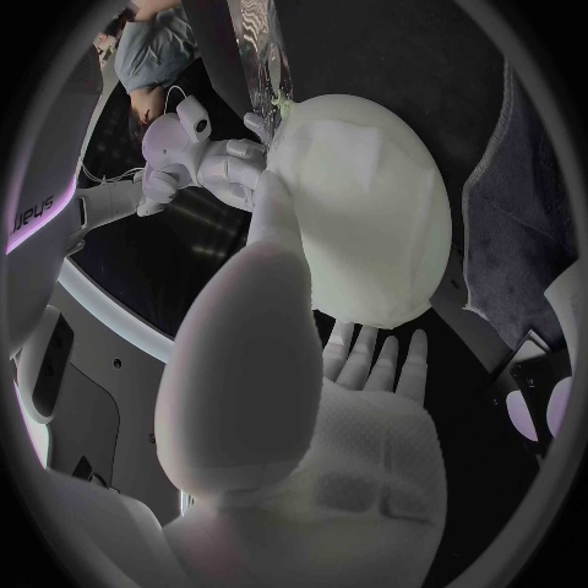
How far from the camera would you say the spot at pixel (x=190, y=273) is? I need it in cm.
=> Around 105.3 centimetres
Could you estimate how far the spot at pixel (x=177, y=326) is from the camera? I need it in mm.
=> Around 1223 millimetres
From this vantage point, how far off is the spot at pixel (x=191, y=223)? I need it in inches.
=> Around 35.3 inches
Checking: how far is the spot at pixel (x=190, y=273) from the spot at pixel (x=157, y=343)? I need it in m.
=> Around 0.611 metres
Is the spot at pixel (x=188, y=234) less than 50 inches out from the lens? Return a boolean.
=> True
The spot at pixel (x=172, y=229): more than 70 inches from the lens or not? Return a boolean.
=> False
